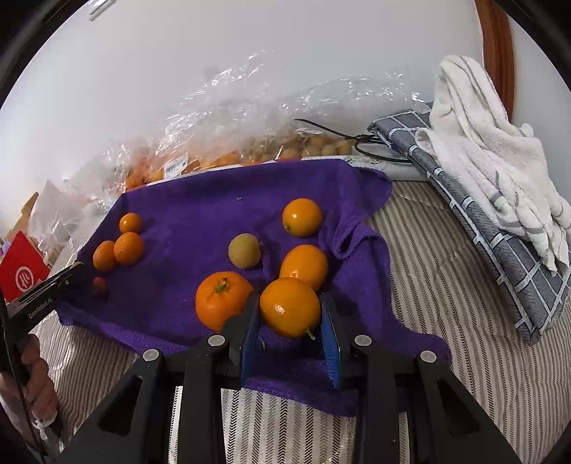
The brownish round fruit located at [244, 250] and the small orange fruit located at [290, 307] are 7.7 centimeters apart.
Pixel [324, 209] has a depth from the camera of 20.3 centimeters.
The stemmed orange located at [223, 300] lies at roughly 12.3 centimeters from the camera.
Looking through the camera, the small orange fruit located at [290, 307] is about 10.1 centimeters away.
Checking the brownish round fruit located at [244, 250] against pixel [338, 384], the farther from the camera turns out to be the brownish round fruit located at [244, 250].
